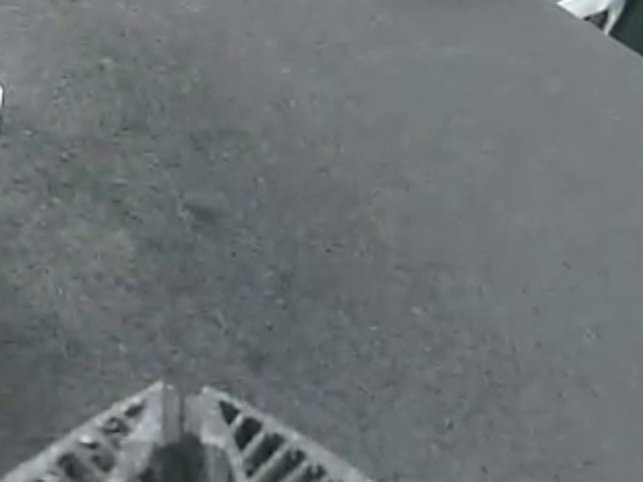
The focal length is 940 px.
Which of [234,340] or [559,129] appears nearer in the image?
[234,340]

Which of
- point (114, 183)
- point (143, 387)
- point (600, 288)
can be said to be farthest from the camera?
point (600, 288)

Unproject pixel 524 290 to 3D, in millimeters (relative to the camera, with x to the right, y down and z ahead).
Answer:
(63, 16, 299)

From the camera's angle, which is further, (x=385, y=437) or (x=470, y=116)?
(x=470, y=116)

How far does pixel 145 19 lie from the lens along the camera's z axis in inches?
13.00

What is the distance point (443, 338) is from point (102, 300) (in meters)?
0.099

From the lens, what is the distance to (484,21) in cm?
40.1

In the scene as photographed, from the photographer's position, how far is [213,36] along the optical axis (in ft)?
1.101

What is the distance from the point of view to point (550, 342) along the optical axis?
28.9cm

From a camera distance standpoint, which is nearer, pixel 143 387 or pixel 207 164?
pixel 143 387

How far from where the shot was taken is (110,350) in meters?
0.237

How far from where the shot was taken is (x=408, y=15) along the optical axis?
386 millimetres

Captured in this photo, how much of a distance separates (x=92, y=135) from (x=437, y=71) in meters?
0.144

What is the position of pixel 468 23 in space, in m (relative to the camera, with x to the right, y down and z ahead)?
(0.061, -0.090, 0.396)

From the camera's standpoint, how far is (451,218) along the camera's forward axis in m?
0.311

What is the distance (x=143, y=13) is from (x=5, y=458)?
17.9cm

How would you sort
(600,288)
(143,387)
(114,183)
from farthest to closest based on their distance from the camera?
(600,288) > (114,183) > (143,387)

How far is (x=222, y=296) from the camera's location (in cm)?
26.0

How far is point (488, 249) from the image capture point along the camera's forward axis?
1.006 feet

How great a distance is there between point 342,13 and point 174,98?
9.6cm

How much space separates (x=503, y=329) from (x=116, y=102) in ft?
0.460

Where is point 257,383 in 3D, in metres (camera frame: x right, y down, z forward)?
(-0.017, 0.038, 0.247)
